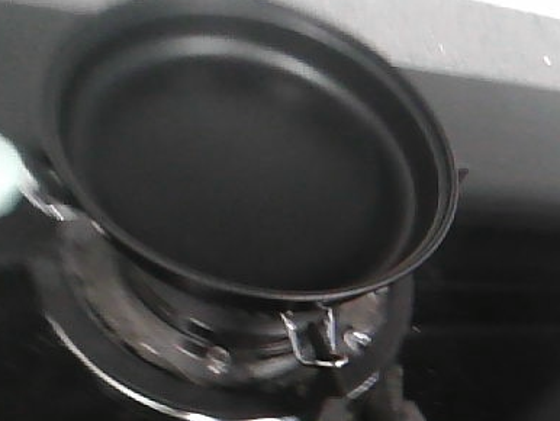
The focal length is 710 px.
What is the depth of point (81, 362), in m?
0.295
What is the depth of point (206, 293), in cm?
24.8
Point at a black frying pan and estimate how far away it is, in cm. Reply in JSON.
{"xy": [241, 145], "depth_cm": 31.3}
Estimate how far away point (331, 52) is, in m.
0.343
